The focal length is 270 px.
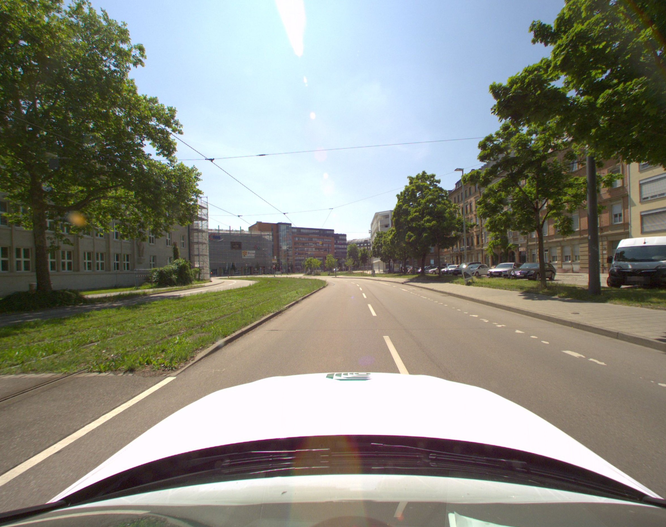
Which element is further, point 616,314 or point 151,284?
point 151,284

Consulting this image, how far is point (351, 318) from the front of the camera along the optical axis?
28.5 feet

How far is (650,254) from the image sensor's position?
12498mm

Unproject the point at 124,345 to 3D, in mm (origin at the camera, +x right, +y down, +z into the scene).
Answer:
(-4338, 1697, 5862)

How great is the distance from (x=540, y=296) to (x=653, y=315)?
5.10 meters

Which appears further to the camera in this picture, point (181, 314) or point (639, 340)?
point (181, 314)

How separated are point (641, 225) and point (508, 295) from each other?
22.2 metres

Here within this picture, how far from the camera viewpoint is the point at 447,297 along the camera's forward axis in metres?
15.2

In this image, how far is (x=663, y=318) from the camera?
630 centimetres

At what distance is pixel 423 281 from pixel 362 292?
1329cm

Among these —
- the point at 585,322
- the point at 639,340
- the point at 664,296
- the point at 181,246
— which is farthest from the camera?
the point at 181,246

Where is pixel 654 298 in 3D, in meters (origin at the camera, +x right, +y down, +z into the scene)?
(11.12, 1.18, 8.91)

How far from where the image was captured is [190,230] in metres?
44.9

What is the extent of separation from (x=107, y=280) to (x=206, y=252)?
1755 cm

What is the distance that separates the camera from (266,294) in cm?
1737

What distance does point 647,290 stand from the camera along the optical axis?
10567 mm

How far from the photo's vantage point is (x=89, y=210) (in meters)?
22.1

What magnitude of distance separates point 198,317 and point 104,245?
1159 inches

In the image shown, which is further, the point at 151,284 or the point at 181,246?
the point at 181,246

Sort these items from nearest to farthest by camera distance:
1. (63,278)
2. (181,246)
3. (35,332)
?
(35,332)
(63,278)
(181,246)

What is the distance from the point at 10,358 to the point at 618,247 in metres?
21.6

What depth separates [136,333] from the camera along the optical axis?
22.8 ft

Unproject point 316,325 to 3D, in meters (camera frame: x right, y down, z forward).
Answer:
(-0.45, 1.73, 7.66)
